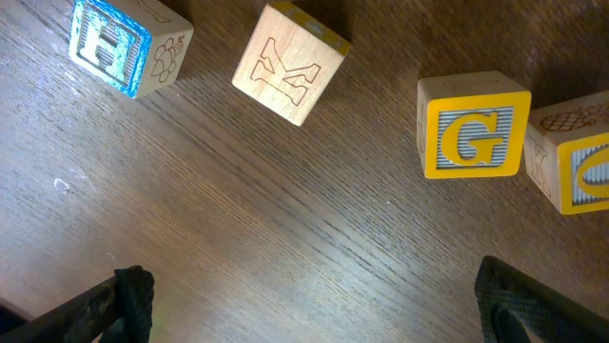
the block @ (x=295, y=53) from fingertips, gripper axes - 3 mm to the left, 62 mm up, 41 mm forward.
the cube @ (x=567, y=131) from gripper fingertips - 102 mm.
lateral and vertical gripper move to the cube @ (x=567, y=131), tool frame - 90 mm to the right, 39 mm up.
